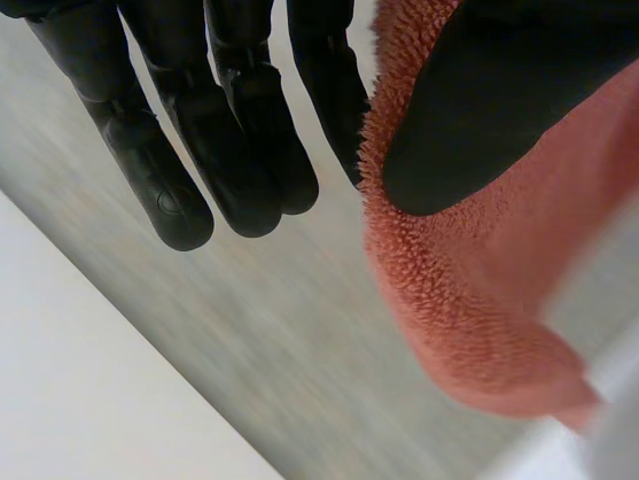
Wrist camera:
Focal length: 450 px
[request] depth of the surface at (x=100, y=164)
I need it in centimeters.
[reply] 62.3 cm
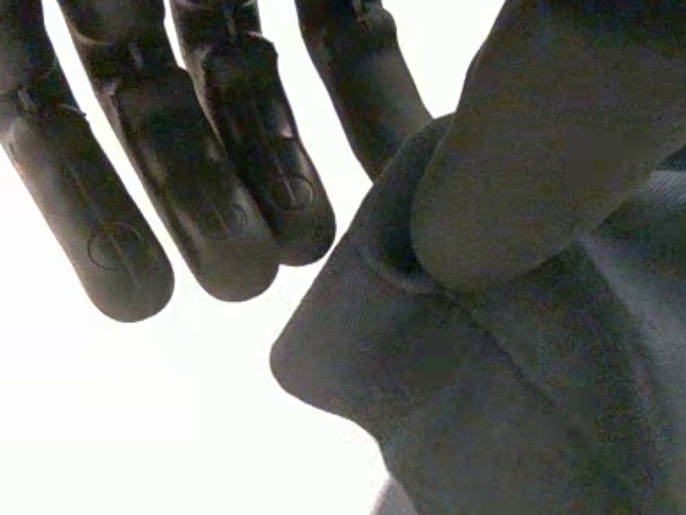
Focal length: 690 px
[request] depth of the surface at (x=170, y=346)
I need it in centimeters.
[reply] 72.1 cm
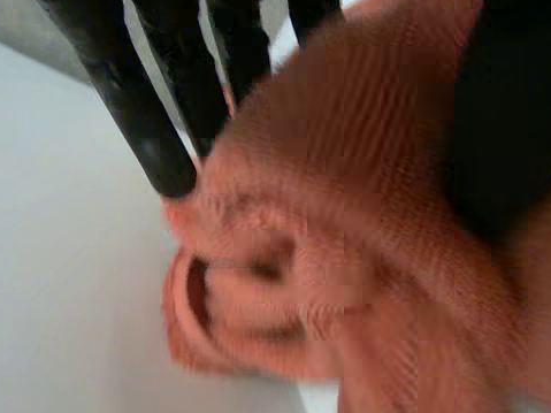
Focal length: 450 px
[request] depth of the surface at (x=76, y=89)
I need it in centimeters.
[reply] 48.7 cm
